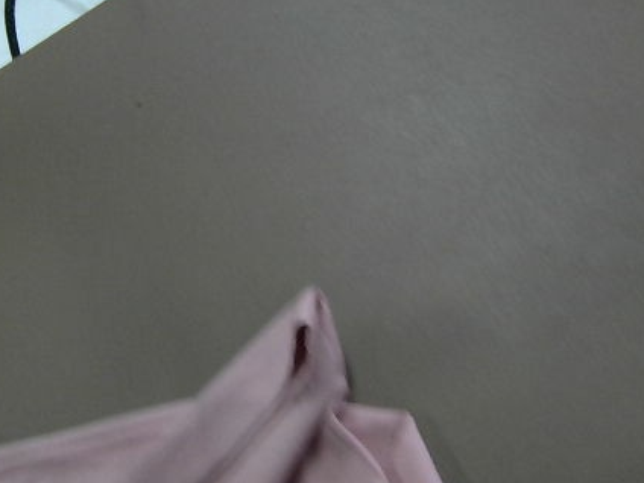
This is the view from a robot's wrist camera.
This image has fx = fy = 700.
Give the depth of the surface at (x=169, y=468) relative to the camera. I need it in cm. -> That's 25.5 centimeters.
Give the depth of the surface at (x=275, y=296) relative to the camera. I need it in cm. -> That's 27.0 centimeters.
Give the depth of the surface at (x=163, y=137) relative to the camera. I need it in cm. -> That's 32.4 centimeters.
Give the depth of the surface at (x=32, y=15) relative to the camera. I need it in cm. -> That's 56.5 centimeters.
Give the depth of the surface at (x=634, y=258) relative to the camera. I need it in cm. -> That's 23.1 centimeters.
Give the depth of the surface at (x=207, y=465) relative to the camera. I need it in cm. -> That's 25.1 centimeters.
